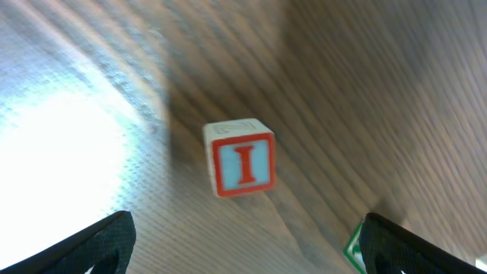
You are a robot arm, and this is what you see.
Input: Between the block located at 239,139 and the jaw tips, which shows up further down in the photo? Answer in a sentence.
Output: In the photo, the jaw tips appear further down.
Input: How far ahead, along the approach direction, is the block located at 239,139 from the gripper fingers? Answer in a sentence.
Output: The gripper's remaining advance to be level with the block located at 239,139 is 0.03 m.
